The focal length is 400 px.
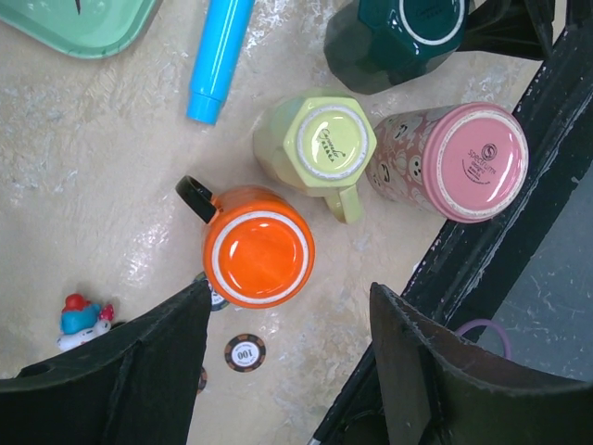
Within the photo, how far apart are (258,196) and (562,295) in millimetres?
379

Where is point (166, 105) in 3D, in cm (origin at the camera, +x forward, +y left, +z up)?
(33.7, 10.9, 9.8)

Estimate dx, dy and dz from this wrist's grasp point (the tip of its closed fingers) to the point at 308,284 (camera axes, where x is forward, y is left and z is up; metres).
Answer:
(0.243, -0.014, -0.035)

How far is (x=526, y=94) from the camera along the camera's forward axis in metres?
0.397

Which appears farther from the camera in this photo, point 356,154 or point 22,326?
point 22,326

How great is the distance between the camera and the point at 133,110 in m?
0.333

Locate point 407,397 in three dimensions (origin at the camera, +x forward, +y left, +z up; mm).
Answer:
(92, -26, -41)

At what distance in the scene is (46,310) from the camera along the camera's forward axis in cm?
34.9

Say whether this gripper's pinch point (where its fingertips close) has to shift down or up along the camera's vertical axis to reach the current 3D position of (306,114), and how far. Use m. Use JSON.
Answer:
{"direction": "up", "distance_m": 0.094}

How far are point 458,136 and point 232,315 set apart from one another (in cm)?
25.4

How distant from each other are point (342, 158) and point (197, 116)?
0.426 feet

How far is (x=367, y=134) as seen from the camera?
261mm

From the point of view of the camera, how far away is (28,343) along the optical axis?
35.2 centimetres

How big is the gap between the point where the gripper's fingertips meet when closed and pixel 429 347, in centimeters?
7.1

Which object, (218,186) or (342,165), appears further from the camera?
(218,186)

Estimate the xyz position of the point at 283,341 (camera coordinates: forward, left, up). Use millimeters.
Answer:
(398, 13, -119)

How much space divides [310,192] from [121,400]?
210 mm

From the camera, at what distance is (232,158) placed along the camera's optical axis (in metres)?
0.355

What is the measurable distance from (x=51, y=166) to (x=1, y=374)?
0.189 m

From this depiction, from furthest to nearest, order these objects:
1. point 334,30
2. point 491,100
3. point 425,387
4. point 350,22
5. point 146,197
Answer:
point 491,100
point 146,197
point 334,30
point 350,22
point 425,387

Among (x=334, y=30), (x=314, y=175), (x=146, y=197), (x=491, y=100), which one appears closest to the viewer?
(x=314, y=175)

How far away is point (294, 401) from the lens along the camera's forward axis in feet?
1.355

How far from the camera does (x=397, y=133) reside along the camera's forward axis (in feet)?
1.045

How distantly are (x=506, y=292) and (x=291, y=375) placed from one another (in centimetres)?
25.1

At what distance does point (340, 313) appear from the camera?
40.4 cm

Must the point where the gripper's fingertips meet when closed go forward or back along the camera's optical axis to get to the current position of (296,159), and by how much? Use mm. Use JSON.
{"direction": "forward", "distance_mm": 109}

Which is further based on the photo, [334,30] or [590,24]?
[590,24]
